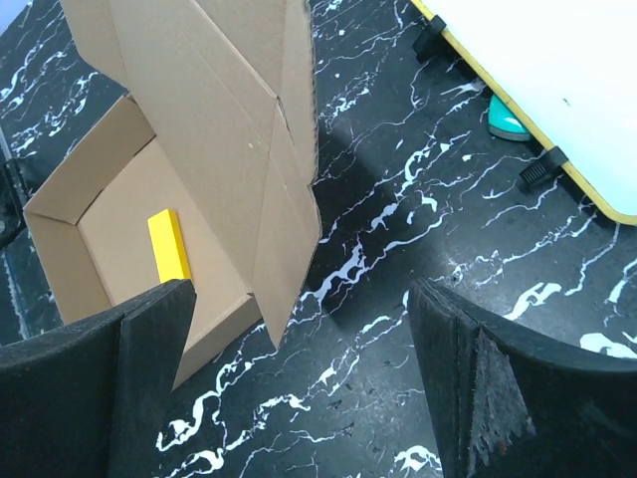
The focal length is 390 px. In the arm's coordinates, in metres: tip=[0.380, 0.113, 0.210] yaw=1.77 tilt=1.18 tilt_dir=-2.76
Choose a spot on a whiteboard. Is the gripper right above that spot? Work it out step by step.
Whiteboard: at (560, 55)
Spot straight below the gripper: (394, 318)
Error right in the image ≈ 0.136 m
Error up in the image ≈ 0.169 m
Image right, in the arm's axes = (cos(yaw), sin(yaw)) = (cos(1.77), sin(1.77)) = (-0.198, 0.980)
Image up, in the arm's axes = (-sin(yaw), cos(yaw)) = (-0.980, -0.198)
Move = error right × image right + error up × image up = 0.136 × (-0.198, 0.980) + 0.169 × (-0.980, -0.198) = (-0.193, 0.100) m
Target = tip + move = (0.380, 0.113) + (-0.193, 0.100) = (0.187, 0.213) m
Length of the move = √((-0.193)² + 0.100²) = 0.217 m
Lined up (within 0.02 m)? 0.217 ≥ 0.02, so no
